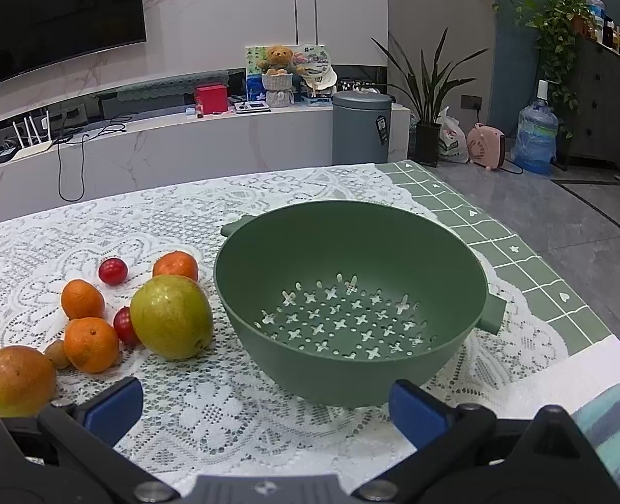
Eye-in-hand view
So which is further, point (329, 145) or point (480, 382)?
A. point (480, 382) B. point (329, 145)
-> B.
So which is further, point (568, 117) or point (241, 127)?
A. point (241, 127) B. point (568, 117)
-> B.
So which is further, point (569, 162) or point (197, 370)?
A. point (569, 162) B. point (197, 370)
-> A.
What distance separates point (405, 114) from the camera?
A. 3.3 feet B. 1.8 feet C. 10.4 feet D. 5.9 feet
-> D.
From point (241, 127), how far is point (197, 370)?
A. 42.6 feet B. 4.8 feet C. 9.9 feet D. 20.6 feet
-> B.
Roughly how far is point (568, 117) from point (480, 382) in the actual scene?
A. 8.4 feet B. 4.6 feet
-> A.
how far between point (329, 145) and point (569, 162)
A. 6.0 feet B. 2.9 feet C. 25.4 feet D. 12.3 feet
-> A.
